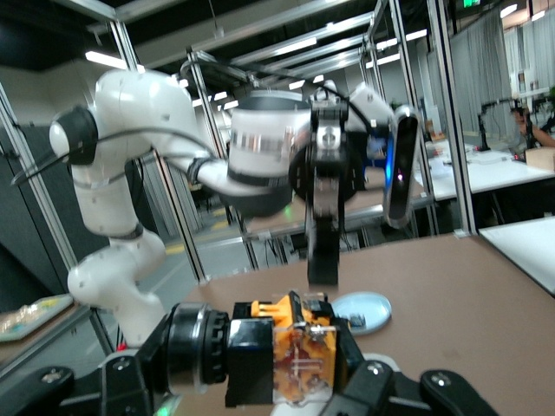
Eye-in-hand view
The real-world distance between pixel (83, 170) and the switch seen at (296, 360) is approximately 25 in.
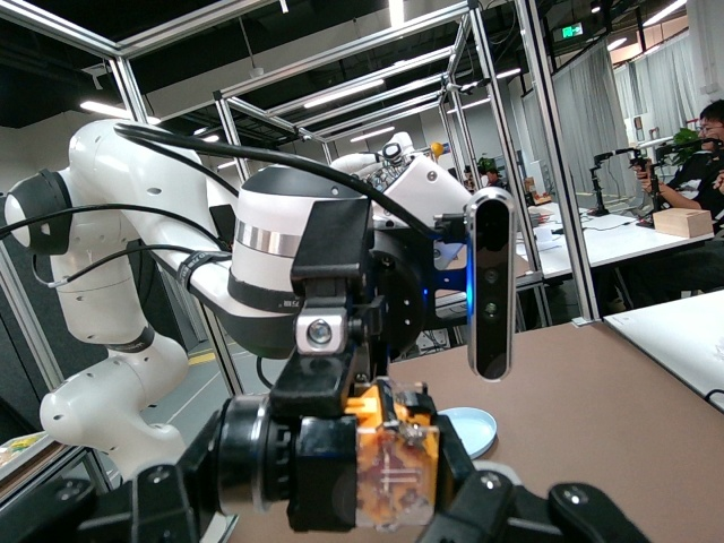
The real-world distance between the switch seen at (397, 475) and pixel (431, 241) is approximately 6 in.
